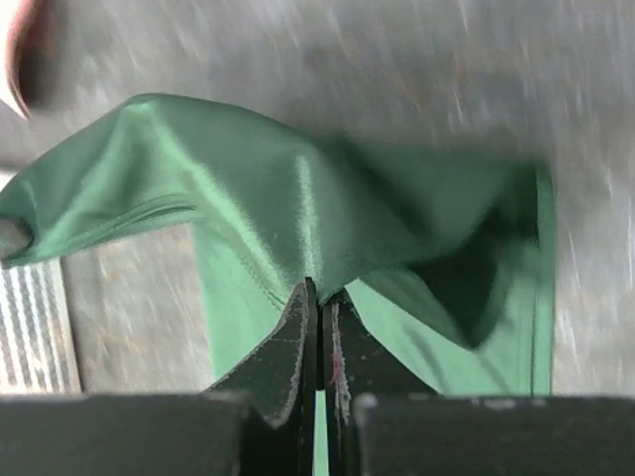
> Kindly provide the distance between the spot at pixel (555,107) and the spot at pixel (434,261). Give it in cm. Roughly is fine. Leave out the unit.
9
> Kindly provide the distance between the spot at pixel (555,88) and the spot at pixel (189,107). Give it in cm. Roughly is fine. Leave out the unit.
15
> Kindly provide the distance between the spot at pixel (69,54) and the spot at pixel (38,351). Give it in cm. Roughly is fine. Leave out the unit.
27
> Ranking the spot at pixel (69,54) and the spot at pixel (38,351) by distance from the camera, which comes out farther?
spot at pixel (38,351)
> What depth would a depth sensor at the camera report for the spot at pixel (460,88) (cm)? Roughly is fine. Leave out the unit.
25
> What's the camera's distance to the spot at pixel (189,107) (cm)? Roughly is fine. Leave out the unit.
21
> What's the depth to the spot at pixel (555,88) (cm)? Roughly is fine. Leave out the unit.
22
